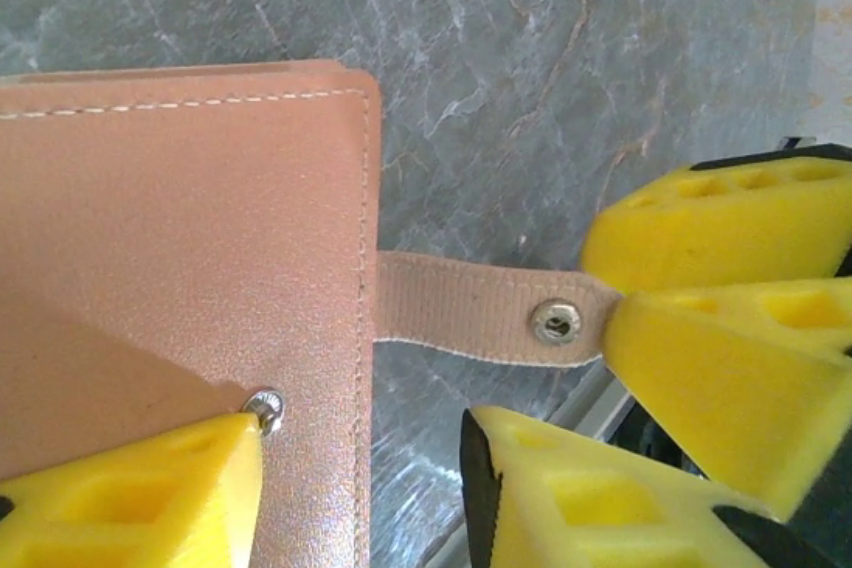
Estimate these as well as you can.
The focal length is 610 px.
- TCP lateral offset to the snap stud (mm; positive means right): -13
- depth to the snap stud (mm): 91
